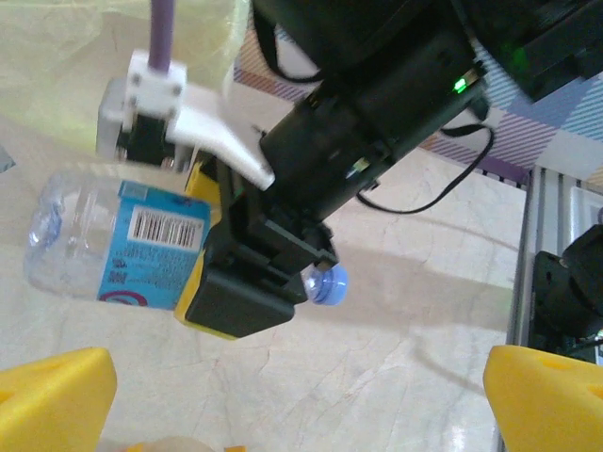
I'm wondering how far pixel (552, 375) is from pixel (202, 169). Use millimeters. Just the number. 202
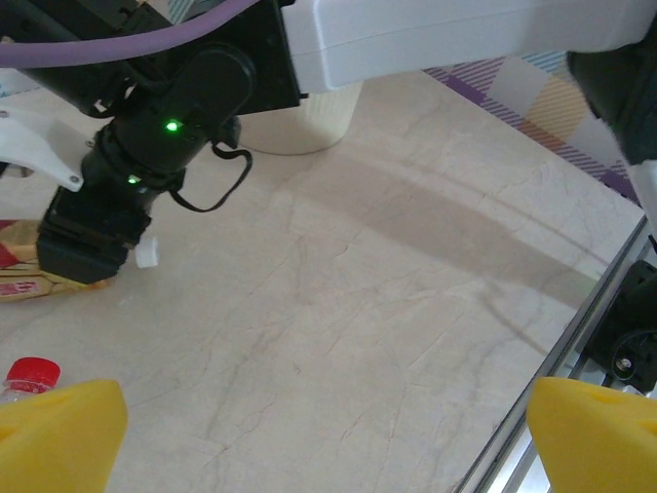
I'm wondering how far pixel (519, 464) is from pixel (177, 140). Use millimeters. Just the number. 385
